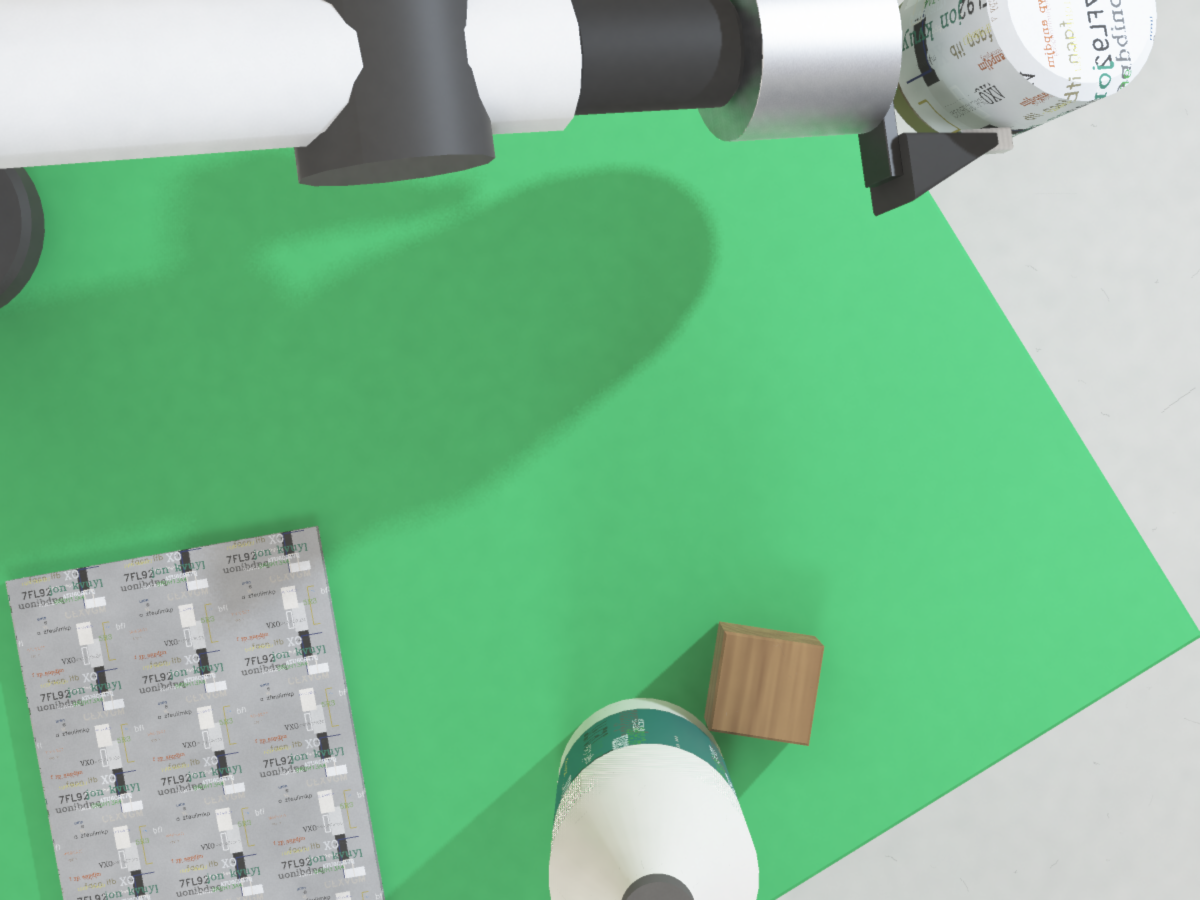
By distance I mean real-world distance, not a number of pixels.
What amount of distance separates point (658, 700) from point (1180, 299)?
92.6 centimetres

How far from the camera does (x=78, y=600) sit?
3.793ft

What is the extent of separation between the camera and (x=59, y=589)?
3.792 feet

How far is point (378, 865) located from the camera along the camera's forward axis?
1168 mm

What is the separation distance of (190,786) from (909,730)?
1.229 ft

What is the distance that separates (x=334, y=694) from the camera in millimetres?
1157

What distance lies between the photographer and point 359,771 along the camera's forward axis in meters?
1.16

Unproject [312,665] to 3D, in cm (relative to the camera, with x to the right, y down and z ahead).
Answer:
(-14.9, 11.1, 115.7)

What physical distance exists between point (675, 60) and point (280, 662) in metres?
0.43

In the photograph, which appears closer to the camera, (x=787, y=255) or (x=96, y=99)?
(x=96, y=99)

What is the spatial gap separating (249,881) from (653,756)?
0.29m

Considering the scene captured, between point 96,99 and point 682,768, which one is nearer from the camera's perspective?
point 96,99

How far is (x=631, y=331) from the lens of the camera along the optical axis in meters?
1.16

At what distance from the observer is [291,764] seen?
1.16 m

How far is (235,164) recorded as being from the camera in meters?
1.16

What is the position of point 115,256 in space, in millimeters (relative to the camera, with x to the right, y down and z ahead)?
(-251, -100, 1161)
